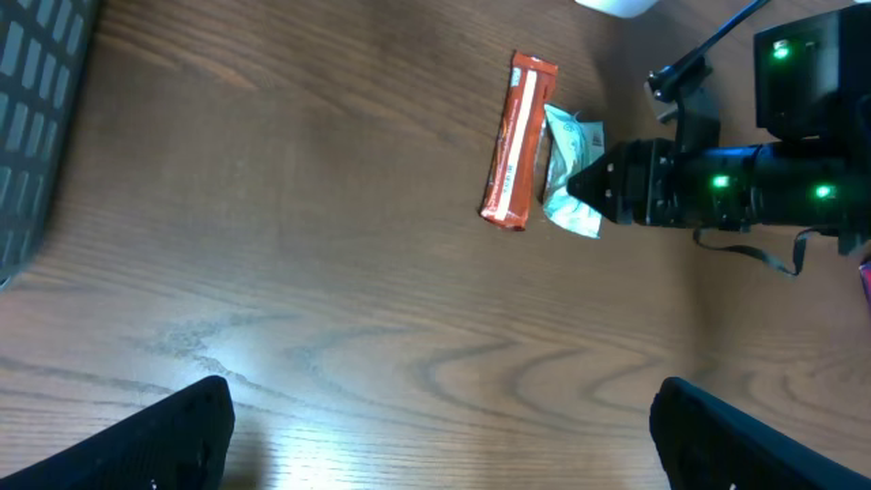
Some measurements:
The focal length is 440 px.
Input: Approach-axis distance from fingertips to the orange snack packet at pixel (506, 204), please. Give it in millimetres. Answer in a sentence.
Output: Ignoring sideways offset, the orange snack packet at pixel (506, 204) is ahead of the fingertips along the approach axis by 343 mm.
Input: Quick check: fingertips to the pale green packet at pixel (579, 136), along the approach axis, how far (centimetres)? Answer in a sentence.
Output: The pale green packet at pixel (579, 136) lies ahead of the gripper tips, along the gripper axis, by 38.4 cm.
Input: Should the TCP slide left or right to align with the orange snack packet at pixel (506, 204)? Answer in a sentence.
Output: To reach the orange snack packet at pixel (506, 204), the hand has to go right.
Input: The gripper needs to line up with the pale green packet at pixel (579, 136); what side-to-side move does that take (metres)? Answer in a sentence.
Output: The lateral move that lines the hand up with the pale green packet at pixel (579, 136) is 0.143 m right.
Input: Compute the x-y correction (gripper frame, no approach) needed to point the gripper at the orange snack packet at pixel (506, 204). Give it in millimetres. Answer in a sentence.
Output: To center the orange snack packet at pixel (506, 204) on the tool axis, the gripper moves 67 mm right and 85 mm down.
